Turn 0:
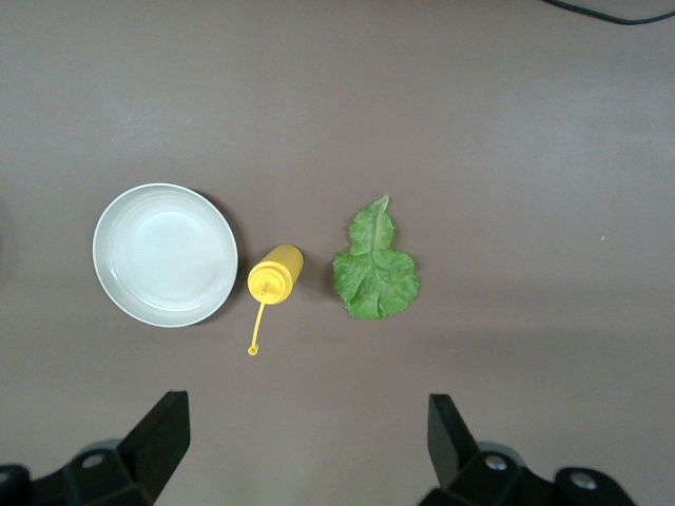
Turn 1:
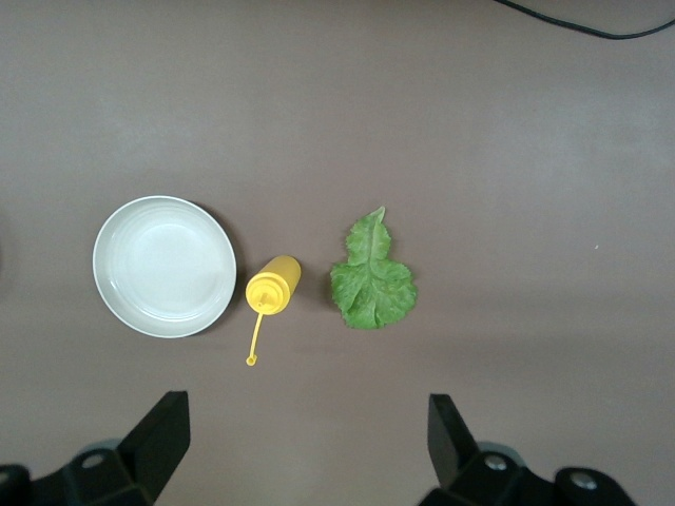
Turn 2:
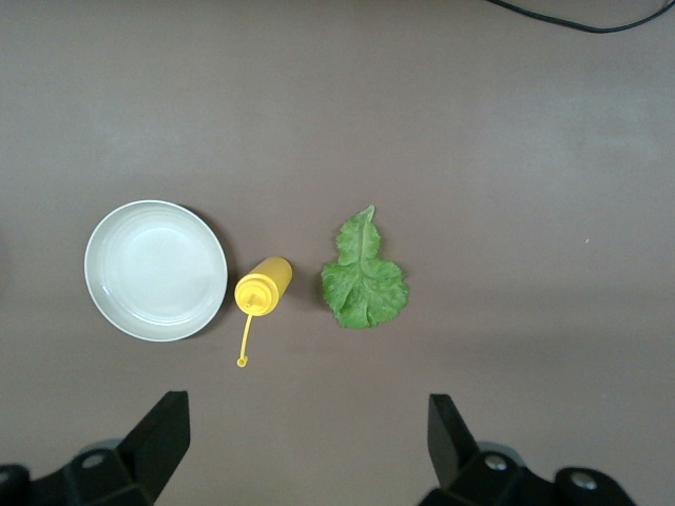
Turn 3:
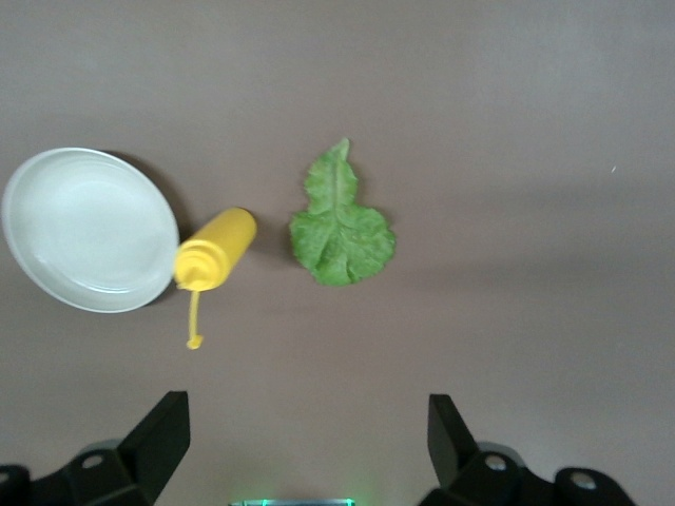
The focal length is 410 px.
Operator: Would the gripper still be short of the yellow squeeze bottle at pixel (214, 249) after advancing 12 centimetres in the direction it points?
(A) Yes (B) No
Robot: (A) Yes
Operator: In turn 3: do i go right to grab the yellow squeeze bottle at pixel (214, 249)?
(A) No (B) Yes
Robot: (A) No
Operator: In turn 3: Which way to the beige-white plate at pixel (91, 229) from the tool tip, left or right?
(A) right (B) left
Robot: (B) left
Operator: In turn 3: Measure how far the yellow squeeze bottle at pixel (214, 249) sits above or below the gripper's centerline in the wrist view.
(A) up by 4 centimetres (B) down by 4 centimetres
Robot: (A) up by 4 centimetres
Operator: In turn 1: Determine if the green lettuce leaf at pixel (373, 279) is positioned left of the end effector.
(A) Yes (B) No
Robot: (B) No
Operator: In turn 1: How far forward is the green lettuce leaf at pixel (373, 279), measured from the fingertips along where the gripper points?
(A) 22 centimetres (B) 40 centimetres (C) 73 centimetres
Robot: (B) 40 centimetres
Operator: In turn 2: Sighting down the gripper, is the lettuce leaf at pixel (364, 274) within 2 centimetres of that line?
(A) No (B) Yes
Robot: (A) No
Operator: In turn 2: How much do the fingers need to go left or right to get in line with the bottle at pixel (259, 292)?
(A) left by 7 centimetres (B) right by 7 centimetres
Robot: (A) left by 7 centimetres
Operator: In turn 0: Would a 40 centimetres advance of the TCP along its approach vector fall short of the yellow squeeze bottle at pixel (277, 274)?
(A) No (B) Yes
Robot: (A) No
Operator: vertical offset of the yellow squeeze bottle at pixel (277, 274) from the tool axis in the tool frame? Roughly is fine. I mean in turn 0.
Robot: Up by 1 centimetre
